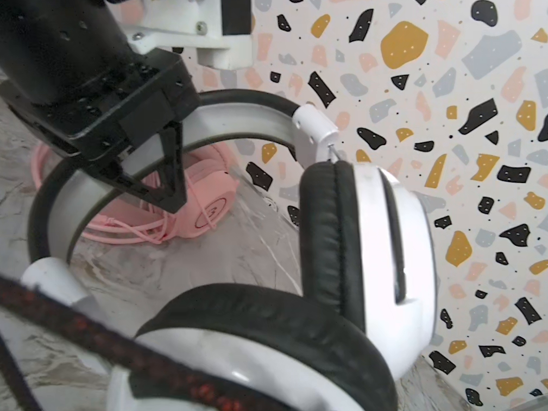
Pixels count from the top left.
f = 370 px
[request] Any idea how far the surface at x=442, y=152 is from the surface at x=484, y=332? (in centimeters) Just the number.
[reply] 33.3
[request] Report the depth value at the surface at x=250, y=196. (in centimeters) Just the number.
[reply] 65.2
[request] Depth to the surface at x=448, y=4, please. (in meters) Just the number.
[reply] 0.482
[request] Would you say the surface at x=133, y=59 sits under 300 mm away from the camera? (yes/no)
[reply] yes
